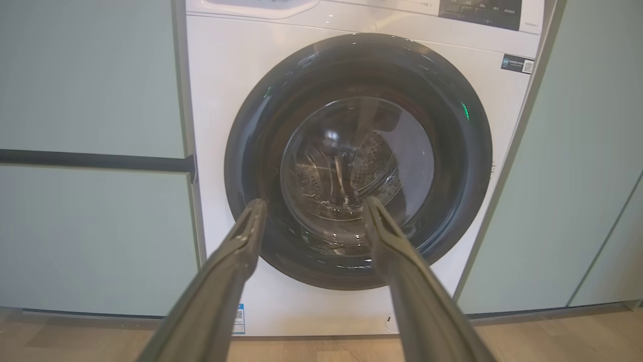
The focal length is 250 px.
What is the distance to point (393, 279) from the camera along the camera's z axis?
0.079 meters

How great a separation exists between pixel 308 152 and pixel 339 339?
0.532m

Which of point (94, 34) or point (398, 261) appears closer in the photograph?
point (398, 261)

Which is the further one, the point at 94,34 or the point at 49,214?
the point at 49,214

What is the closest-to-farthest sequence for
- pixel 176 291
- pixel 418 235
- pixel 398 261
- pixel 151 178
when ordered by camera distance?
pixel 398 261
pixel 151 178
pixel 418 235
pixel 176 291

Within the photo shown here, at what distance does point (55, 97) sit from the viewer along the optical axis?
1.270ft

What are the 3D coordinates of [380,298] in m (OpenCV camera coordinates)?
(0.148, 0.306, 0.603)

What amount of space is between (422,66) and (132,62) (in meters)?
0.463

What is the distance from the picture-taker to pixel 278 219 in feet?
1.597

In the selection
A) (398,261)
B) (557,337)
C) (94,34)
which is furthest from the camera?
(557,337)

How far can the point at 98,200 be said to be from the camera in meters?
0.460

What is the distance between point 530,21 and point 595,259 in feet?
2.382

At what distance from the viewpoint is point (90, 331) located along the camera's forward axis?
61.1cm

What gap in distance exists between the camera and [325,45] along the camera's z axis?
0.369 m

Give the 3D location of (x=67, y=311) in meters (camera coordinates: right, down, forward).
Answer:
(-0.613, 0.335, 0.561)

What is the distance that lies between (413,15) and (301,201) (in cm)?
39.2

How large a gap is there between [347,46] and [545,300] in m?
0.925

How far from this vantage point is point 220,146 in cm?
43.5

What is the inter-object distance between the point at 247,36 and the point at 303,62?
102 mm

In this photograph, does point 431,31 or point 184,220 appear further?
point 184,220

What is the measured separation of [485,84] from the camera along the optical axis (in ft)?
1.498

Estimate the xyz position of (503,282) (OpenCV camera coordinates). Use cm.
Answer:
(50.0, 29.6, 65.5)

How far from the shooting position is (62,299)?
1.778 ft
